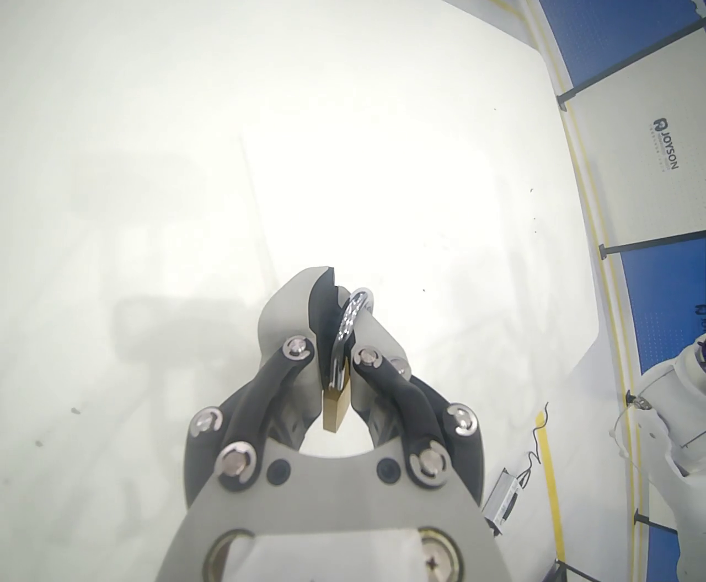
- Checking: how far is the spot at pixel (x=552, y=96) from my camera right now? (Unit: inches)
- roughly 18.7 inches
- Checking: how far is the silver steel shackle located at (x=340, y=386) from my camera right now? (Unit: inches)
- roughly 4.2 inches
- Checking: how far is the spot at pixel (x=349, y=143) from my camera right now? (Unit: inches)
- roughly 8.9 inches
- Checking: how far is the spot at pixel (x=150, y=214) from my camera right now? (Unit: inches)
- roughly 6.0 inches
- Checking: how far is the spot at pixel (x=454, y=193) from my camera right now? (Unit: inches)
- roughly 11.5 inches
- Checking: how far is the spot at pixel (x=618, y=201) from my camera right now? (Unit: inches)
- roughly 78.6 inches
